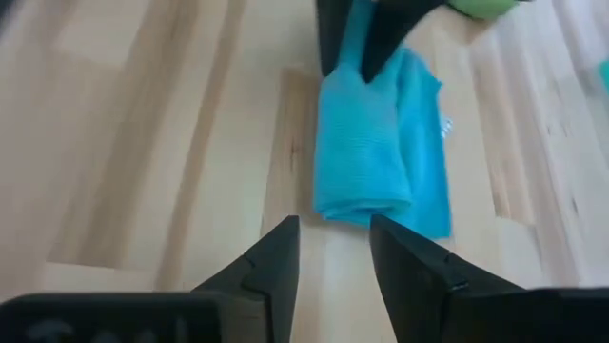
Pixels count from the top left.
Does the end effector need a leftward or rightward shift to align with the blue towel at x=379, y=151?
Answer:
right
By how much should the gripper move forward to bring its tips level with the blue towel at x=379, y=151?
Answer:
around 6.6 centimetres
